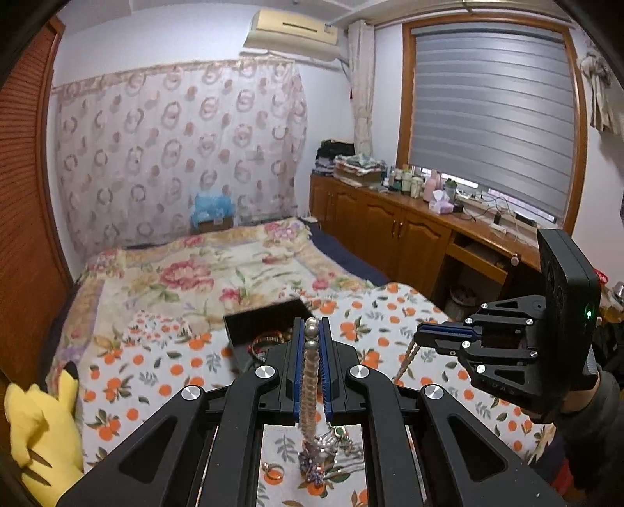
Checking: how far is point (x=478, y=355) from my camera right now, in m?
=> 0.14 meters
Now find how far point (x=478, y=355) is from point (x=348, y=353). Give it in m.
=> 0.12 meters
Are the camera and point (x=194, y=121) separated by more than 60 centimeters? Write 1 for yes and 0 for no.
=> 1
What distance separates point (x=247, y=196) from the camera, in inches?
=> 81 inches
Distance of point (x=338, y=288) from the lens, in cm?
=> 100 centimeters
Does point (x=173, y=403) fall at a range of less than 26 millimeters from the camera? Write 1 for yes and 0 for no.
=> 0
